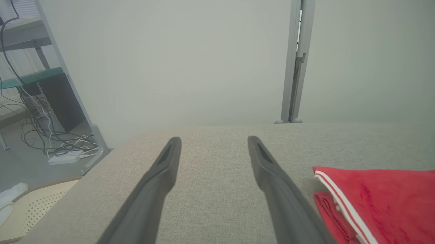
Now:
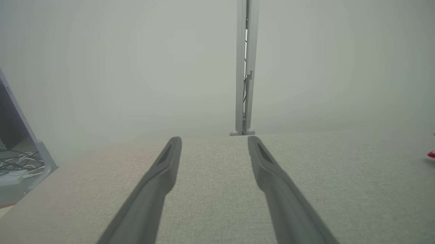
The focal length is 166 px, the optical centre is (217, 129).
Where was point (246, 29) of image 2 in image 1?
[301, 10]
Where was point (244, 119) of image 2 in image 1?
[291, 107]
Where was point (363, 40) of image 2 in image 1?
out of view
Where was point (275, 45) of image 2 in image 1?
[334, 23]
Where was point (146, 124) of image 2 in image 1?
[190, 111]
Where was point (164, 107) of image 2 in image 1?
[208, 94]
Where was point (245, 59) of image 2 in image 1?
[298, 41]
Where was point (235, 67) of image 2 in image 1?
[286, 50]
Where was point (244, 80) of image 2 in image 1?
[295, 64]
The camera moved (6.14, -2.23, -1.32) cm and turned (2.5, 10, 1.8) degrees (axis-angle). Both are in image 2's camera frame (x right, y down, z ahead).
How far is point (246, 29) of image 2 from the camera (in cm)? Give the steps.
Match in image 1: (301, 10)
Lens distortion: too large to triangulate
Depth by eye: about 60.7 cm
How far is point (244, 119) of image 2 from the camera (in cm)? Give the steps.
Match in image 1: (291, 107)
Lens distortion: small
Without the rotation = (291, 107) rotated by (-2.5, -10, -1.8) degrees = (258, 114)
Parallax in x = 258 - 244 = 14 px
Pixels from centre = 258 - 217 = 41 px
Depth = (focal length * move right - pixels from centre * move ahead) / parallax = (166 * 6.14 - 41 * (-1.32)) / 14 = (1019.24 - (-54.12)) / 14 = 1073.36 / 14 = 76.7 cm
